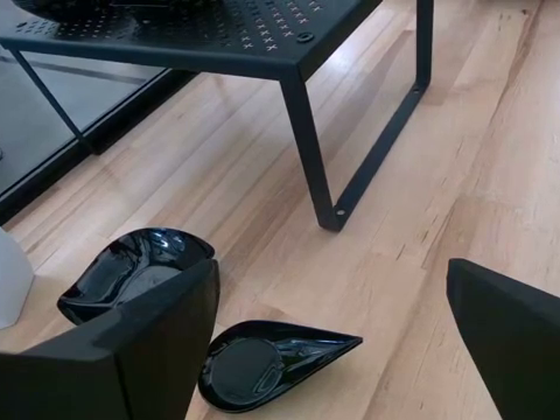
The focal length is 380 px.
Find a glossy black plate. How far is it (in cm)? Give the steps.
Pixel: (267, 354)
Edges: (252, 321), (294, 386)
Size in pixels = √((294 - 252)² + (386 - 321)²) = 77 px
Actual size ≈ 4.7 cm
Depth = focal length × actual size / size in pixels = 380 × 4.7 / 77 = 23.2 cm
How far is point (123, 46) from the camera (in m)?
0.243
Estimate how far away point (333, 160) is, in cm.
34.0
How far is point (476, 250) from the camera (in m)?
0.251
